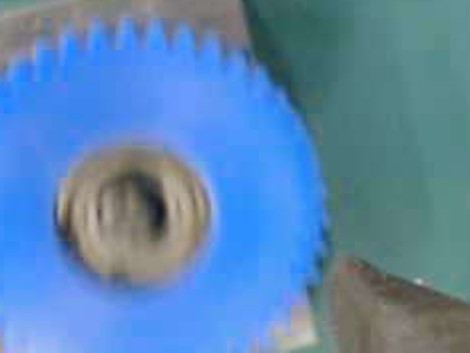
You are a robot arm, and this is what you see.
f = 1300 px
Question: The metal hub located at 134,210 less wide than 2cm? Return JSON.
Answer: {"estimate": false}

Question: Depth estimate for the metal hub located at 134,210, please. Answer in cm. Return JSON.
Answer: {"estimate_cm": 29.3}

